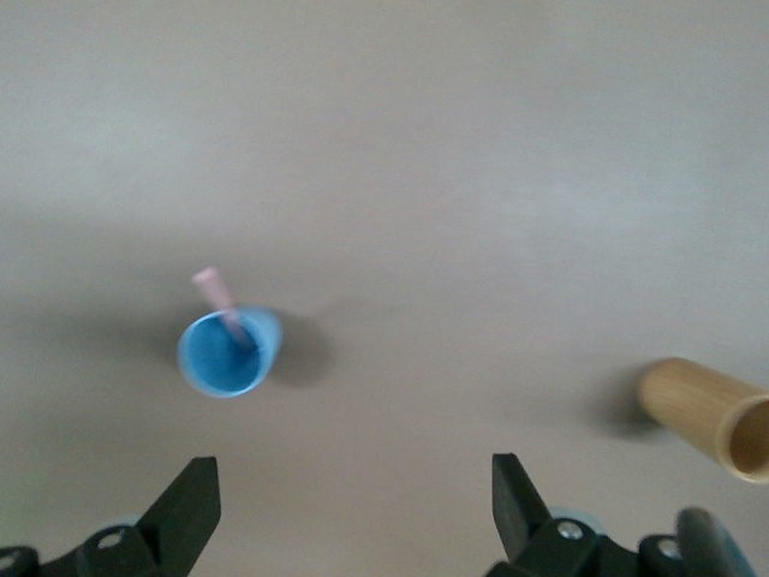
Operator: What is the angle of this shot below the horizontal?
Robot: 82°
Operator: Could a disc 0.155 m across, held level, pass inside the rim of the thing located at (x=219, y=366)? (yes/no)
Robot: no
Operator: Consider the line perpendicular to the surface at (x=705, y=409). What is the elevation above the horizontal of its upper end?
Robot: 1°
